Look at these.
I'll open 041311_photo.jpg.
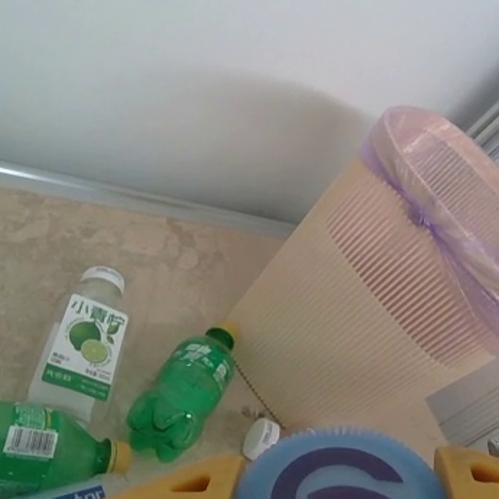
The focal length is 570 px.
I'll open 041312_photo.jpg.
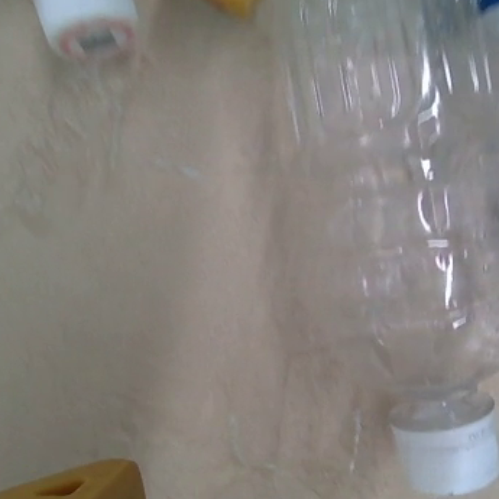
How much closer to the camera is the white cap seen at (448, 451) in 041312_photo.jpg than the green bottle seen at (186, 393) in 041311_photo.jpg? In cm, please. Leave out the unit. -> 32.3
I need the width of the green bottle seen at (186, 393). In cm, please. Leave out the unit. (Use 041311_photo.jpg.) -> 5.8
